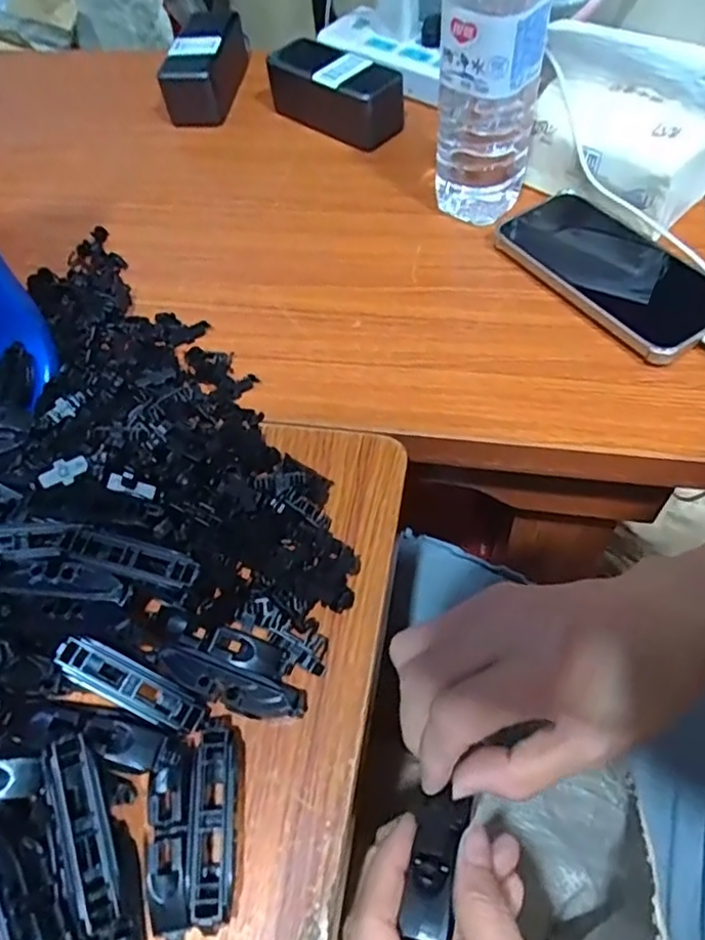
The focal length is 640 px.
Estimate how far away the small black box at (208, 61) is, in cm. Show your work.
Edge pixels: (227, 10), (180, 126)
Actual size ~ 12.1 cm
Size in the image = sqrt((227 - 180)**2 + (126 - 10)**2) = 125 px
Distance from the camera = focal length * actual size / size in the image = 640 * 12.1 / 125 = 62.0 cm
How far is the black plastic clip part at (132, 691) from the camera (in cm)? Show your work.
Edge pixels: (57, 648), (204, 725)
Actual size ~ 8.0 cm
Size in the image = sqrt((204 - 57)**2 + (725 - 648)**2) = 166 px
Distance from the camera = focal length * actual size / size in the image = 640 * 8.0 / 166 = 30.8 cm
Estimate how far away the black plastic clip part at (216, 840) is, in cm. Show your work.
Edge pixels: (216, 724), (209, 933)
Actual size ~ 9.5 cm
Size in the image = sqrt((216 - 209)**2 + (933 - 724)**2) = 209 px
Distance from the camera = focal length * actual size / size in the image = 640 * 9.5 / 209 = 29.1 cm
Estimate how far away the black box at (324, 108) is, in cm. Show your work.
Edge pixels: (266, 66), (404, 118)
Actual size ~ 13.5 cm
Size in the image = sqrt((404 - 266)**2 + (118 - 66)**2) = 147 px
Distance from the camera = focal length * actual size / size in the image = 640 * 13.5 / 147 = 58.8 cm
